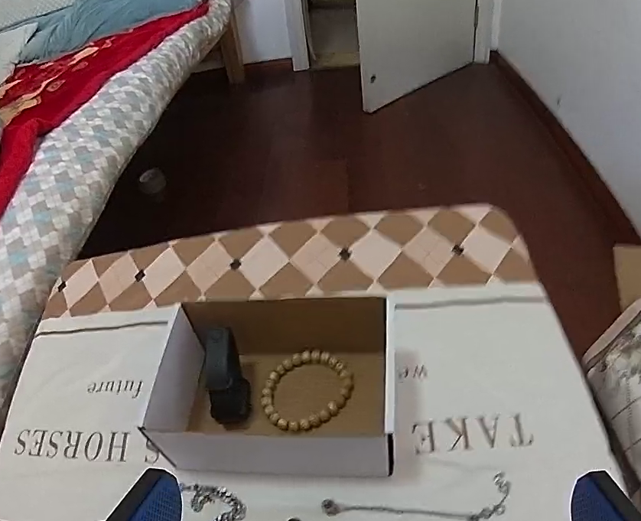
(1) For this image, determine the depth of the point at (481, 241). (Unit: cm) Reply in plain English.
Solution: The point at (481, 241) lies at roughly 49.6 cm from the camera.
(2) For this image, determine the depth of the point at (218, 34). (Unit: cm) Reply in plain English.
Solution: The point at (218, 34) lies at roughly 155.5 cm from the camera.
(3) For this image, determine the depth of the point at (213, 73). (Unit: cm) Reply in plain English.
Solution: The point at (213, 73) lies at roughly 216.0 cm from the camera.
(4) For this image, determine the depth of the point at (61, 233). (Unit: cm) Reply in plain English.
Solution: The point at (61, 233) lies at roughly 66.2 cm from the camera.
